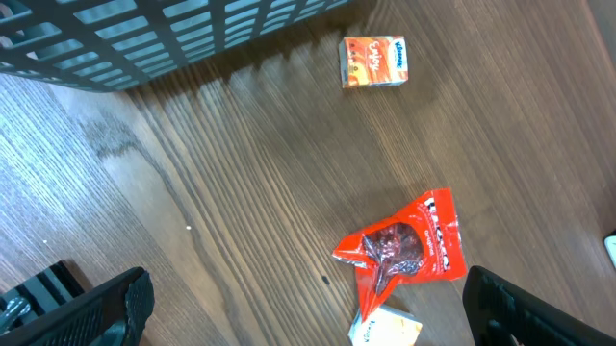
What's the left-right separation from the fingertips to the red packet seen at (409, 244) (inches)?
right by 4.4

